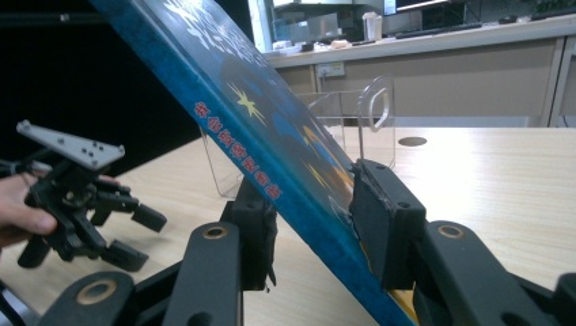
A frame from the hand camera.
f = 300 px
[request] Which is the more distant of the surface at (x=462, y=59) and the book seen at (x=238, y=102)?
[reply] Looks like the surface at (x=462, y=59).
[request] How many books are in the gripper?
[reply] There is one book in the gripper.
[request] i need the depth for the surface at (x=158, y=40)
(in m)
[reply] That's 0.071 m.
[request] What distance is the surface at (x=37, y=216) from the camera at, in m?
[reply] 0.270 m from the camera.
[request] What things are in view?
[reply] A blue book, a black gripper, a clear plastic holder, a wooden table, a hand with another gripper-like device, and a counter with items on it.
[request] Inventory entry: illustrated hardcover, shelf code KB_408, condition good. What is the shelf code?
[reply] KB_408
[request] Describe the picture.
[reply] A black gripper holds a tilted blue book over a light wooden table, with a clear plastic holder behind it and a hand holding another device on the left.
